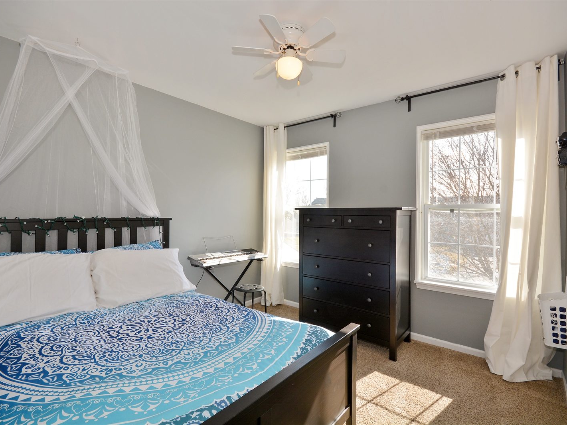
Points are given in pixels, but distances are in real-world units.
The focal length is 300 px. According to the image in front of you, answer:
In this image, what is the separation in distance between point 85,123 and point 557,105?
3586mm

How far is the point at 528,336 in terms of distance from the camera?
2305 millimetres

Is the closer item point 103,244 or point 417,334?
point 103,244

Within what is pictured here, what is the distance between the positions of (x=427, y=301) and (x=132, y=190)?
3018 millimetres

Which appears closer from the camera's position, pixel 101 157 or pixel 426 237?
pixel 101 157

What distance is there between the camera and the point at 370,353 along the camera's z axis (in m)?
2.81

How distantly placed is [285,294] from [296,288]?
212mm

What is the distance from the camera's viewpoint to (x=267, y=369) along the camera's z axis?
1.23 m

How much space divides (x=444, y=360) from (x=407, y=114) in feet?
7.91

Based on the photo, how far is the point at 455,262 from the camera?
2.93m

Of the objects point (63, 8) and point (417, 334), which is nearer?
point (63, 8)

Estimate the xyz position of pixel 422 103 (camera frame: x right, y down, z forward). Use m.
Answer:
(1.43, -1.12, 3.09)

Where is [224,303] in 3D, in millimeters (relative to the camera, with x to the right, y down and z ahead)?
(-419, 643, 2121)

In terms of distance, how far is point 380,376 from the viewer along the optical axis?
2.42 m

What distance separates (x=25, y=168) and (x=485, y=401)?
363cm

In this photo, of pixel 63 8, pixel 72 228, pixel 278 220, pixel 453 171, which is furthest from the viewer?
pixel 278 220

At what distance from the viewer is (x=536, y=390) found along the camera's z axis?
7.25ft

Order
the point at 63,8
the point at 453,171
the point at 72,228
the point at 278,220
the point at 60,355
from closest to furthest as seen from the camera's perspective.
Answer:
1. the point at 60,355
2. the point at 63,8
3. the point at 72,228
4. the point at 453,171
5. the point at 278,220

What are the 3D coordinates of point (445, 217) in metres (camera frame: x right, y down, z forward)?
(1.61, 0.05, 3.00)

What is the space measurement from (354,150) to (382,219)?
3.81 ft

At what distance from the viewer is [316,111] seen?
12.1ft

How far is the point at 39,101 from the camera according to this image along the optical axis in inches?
81.2

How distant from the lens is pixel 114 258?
2180 millimetres
